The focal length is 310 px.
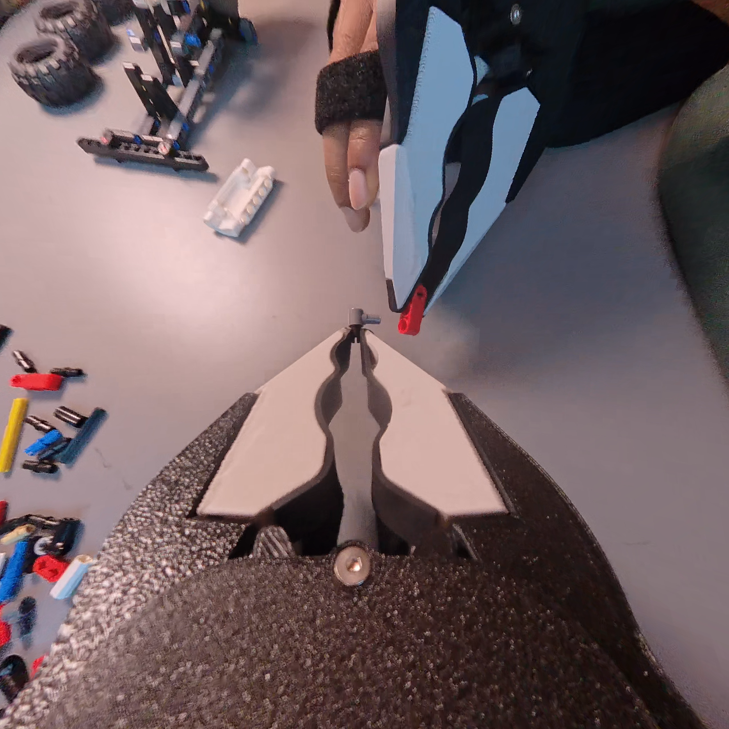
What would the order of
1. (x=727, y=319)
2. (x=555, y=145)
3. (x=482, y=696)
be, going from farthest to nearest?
(x=555, y=145) → (x=727, y=319) → (x=482, y=696)

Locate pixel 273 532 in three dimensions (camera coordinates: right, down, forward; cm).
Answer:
(-1.7, 3.2, 5.9)

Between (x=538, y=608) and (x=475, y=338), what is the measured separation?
0.143 metres

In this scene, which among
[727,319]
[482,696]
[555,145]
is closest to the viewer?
[482,696]

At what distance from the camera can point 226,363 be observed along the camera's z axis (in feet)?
0.588

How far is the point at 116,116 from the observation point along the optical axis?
25.6cm

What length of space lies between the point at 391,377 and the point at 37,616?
0.647 ft

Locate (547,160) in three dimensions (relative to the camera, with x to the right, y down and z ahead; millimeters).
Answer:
(124, -138, 216)

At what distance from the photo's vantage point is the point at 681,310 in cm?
17.5

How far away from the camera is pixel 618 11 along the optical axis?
0.737ft

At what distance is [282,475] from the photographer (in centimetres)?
7.1

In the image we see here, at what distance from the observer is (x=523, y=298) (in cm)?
18.3

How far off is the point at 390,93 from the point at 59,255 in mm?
239

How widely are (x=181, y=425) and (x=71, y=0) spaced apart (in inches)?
15.30

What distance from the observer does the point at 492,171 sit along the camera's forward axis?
0.450ft

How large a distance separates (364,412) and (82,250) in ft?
0.728

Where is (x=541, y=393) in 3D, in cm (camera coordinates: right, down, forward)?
(9.2, 1.5, 16.4)

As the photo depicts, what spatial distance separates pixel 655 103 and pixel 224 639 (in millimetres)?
351

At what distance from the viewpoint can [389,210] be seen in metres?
0.130

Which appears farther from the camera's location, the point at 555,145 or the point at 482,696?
the point at 555,145

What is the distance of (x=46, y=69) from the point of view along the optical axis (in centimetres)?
24.0

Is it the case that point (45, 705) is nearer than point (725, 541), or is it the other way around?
point (45, 705)
